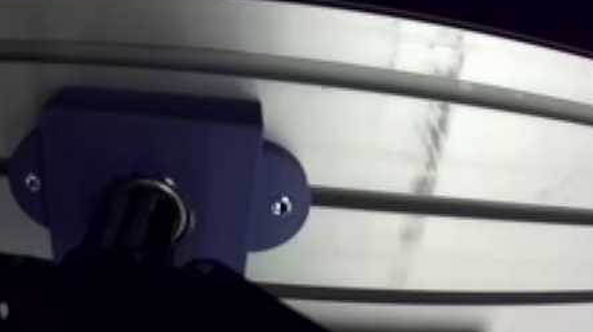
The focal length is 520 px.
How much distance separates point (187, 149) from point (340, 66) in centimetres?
6.4

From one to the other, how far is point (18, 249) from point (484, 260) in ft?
0.701

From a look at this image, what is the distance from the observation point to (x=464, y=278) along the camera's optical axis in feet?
0.757

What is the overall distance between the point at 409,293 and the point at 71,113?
17.0 centimetres

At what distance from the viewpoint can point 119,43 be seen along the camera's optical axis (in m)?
0.173

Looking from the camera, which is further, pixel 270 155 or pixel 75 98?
pixel 270 155

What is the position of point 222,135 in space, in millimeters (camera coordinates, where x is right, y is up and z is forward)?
(-24, 10, 163)

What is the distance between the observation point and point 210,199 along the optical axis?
17.2 centimetres

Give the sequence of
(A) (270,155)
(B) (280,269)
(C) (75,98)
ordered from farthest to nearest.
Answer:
1. (B) (280,269)
2. (A) (270,155)
3. (C) (75,98)

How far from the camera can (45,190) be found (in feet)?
0.594

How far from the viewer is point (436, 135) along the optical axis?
0.645 feet

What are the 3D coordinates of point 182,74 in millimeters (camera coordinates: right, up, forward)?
(-40, 32, 178)

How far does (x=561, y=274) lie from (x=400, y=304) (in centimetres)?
8.9

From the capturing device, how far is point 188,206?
17.1 centimetres

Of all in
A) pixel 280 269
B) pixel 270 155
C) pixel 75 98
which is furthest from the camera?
pixel 280 269

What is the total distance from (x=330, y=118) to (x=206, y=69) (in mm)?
49

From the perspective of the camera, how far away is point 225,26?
0.171 meters

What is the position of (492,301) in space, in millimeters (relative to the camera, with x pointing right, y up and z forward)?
(102, -68, 244)

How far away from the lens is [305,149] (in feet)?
0.639

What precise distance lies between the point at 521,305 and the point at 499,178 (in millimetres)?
84

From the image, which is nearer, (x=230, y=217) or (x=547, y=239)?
(x=230, y=217)

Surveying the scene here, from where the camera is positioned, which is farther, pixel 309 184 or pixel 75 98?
pixel 309 184

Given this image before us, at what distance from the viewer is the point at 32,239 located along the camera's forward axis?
20.3 centimetres
